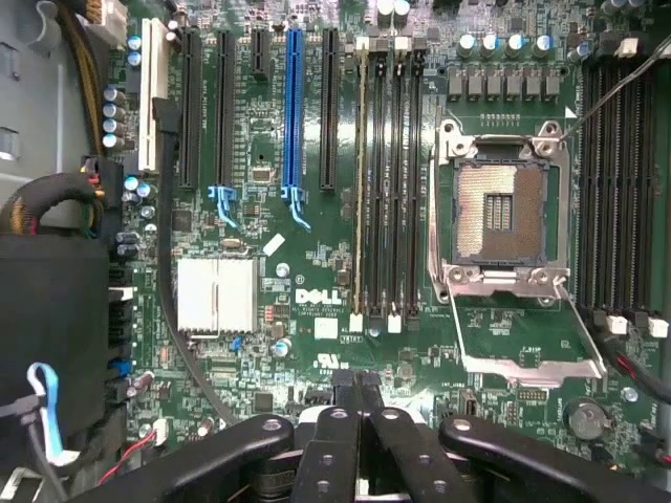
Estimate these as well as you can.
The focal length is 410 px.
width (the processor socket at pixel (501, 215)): 5.0 cm.
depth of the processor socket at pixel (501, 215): 23.1 cm.
